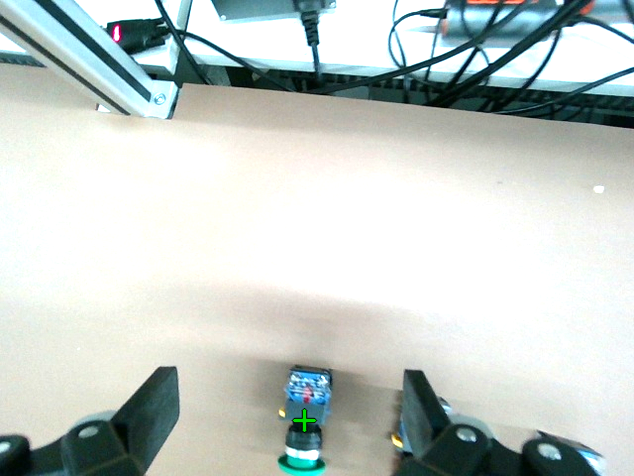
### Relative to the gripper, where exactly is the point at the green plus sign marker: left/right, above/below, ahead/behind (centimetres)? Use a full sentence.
The arm brings its fingertips to the point at the green plus sign marker by translating the gripper 0.0 cm right, 9.7 cm down and 12.5 cm forward.

